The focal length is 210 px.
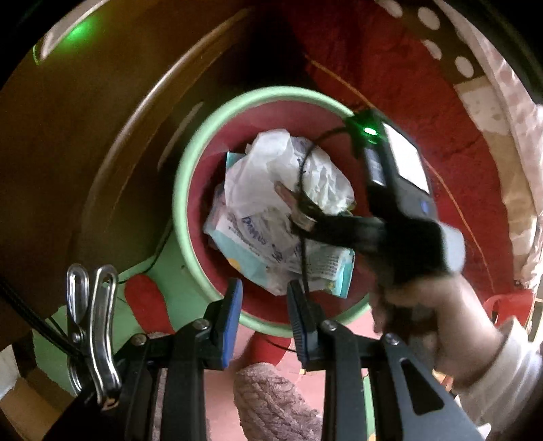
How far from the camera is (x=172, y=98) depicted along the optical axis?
0.124 m

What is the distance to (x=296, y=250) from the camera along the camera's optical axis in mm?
173

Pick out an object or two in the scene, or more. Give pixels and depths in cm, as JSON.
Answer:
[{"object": "red quilt", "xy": [390, 85], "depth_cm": 17.0}, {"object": "pale blue printed packet", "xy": [248, 258], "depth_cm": 17.4}]

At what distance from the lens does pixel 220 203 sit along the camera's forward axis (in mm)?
177

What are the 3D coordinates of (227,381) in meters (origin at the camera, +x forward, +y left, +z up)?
(0.408, 0.095, -0.369)

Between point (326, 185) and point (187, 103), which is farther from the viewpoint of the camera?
point (326, 185)

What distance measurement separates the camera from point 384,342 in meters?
0.065

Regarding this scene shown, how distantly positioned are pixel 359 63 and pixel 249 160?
0.180 metres

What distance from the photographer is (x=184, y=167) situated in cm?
12.5

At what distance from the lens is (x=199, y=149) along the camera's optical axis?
0.414 feet

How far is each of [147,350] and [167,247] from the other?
14.27 inches

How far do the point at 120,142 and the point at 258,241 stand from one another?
130mm

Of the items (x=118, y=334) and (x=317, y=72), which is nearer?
(x=317, y=72)

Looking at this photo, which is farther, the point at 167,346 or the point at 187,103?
the point at 187,103

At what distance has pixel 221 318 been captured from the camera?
0.083 metres

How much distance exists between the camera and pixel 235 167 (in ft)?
0.585

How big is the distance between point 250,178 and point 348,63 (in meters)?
0.188

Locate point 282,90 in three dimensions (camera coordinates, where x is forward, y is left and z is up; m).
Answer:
(0.140, -0.013, 0.114)
